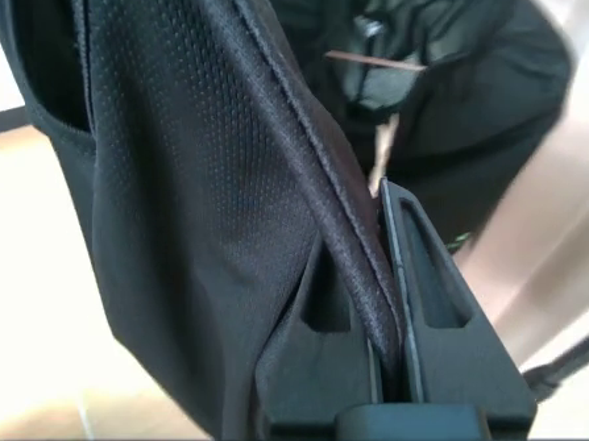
Prompt: How far does pixel x=544, y=46 sit from pixel x=166, y=121 in meters?
Response: about 0.424 m

Prompt: Can you tell how far pixel x=102, y=356 is from the camera in meters?
Response: about 1.147 m

Prompt: Guess how far pixel x=145, y=271 is from the lens. [meters]
Response: about 0.158 m

Prompt: Depth estimate for pixel x=166, y=121, please. [meters]
Response: about 0.120 m

Prompt: Depth-wise, which is further back, pixel x=210, y=179 or pixel x=177, y=49?
Response: pixel x=210, y=179

Prompt: Which of pixel x=152, y=82 or pixel x=544, y=46 is the shorter distance from the camera?
Response: pixel x=152, y=82

Prompt: Using depth, how far is pixel x=210, y=179 from pixel x=152, y=82 in meters?
Response: about 0.030 m

Prompt: From pixel x=102, y=356, how far is pixel x=177, y=49 in meters?
Response: about 1.204 m

